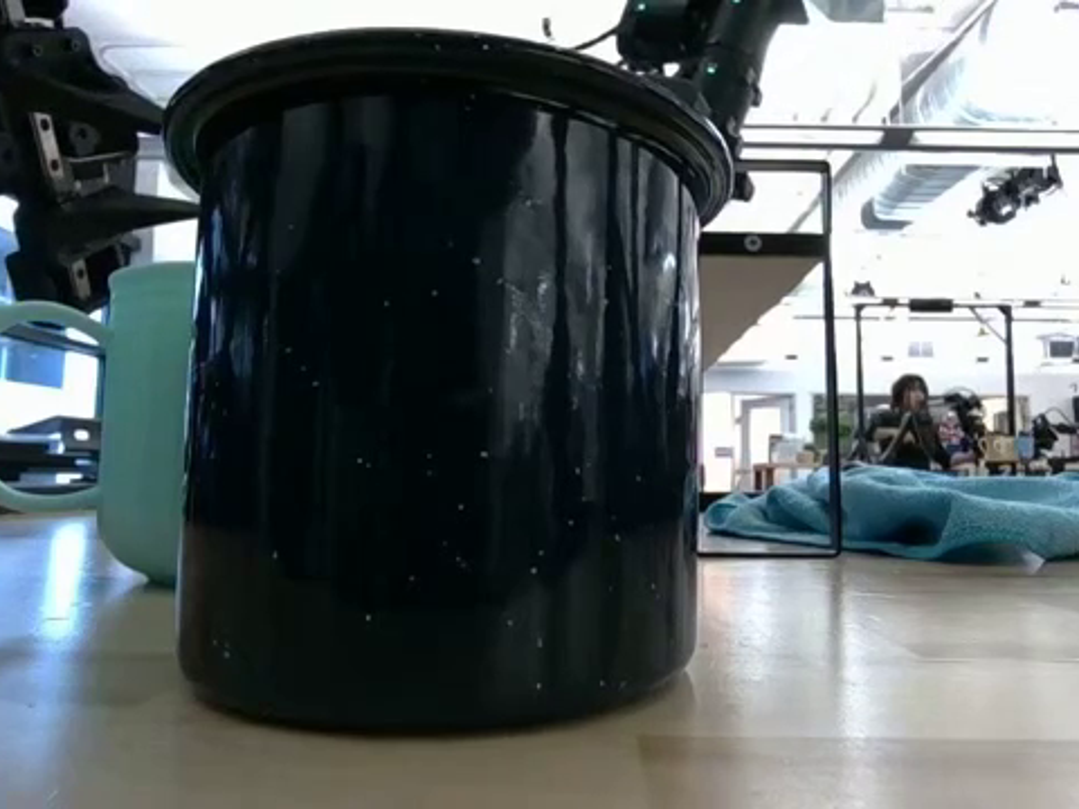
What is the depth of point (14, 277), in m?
0.380
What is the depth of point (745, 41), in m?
0.576
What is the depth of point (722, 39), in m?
0.578
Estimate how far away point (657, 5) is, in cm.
61.1
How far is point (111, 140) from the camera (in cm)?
43.1
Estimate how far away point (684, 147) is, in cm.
55.7
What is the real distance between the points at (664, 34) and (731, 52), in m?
0.070
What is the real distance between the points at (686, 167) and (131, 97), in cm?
36.8
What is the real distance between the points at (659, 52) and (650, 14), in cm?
3.1
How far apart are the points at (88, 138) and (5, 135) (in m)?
0.069
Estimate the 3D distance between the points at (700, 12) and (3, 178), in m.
0.506
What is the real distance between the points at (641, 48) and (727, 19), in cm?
8.6
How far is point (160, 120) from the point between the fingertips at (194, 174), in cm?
2.8
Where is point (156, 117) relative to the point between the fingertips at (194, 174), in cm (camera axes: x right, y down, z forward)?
-1.0, -2.2, -1.6
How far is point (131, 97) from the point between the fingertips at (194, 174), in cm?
4.3
